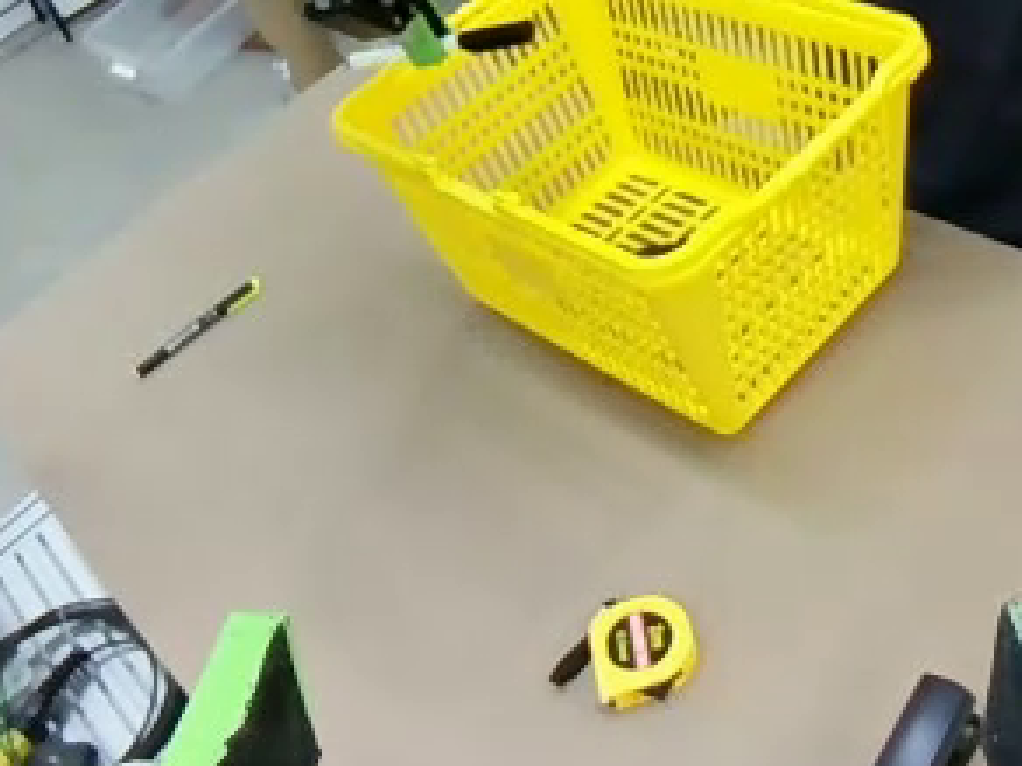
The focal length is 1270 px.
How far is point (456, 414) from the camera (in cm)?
89.1
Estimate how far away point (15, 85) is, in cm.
387.7
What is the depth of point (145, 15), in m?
3.82
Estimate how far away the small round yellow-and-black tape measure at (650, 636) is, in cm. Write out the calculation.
True span ≈ 6.9 cm
Edges: (602, 699), (678, 602)
Apparent span = √((678 - 602)² + (699 - 602)²) = 123 px
Depth = focal length × true span / apparent span = 1270 × 6.9 / 123 = 71.2 cm
